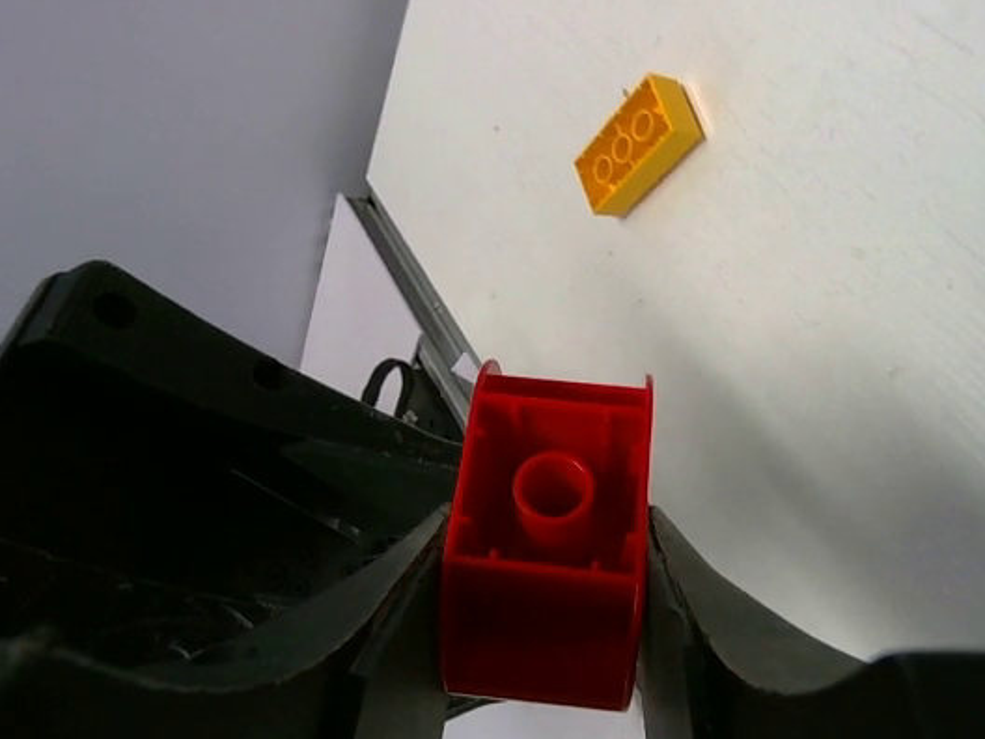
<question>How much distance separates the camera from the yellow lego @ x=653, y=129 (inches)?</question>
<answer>13 in, roughly.</answer>
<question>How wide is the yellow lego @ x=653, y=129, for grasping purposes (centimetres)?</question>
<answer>Roughly 4 cm.</answer>
